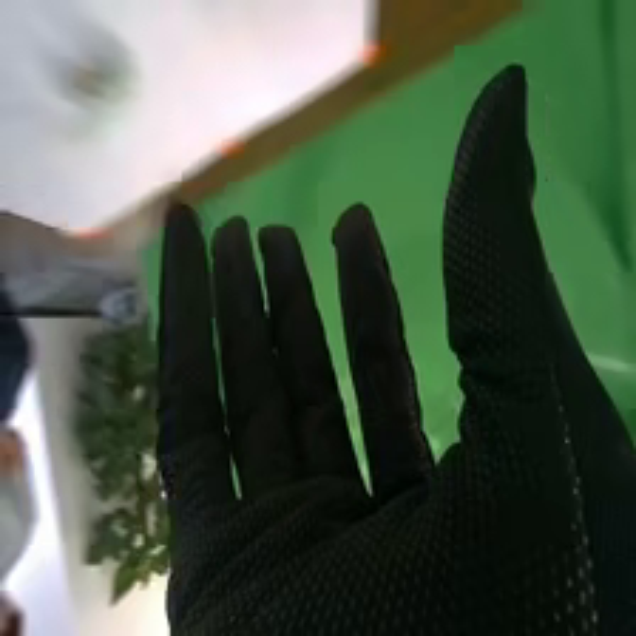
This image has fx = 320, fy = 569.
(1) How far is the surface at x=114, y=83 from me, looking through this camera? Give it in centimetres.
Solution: 20.6
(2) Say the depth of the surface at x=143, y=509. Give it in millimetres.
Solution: 2709
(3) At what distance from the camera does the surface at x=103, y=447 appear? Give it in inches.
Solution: 103.5
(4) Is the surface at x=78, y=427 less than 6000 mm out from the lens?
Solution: yes
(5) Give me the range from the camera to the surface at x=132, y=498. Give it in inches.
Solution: 105.9
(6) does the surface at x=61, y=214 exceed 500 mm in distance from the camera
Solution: no
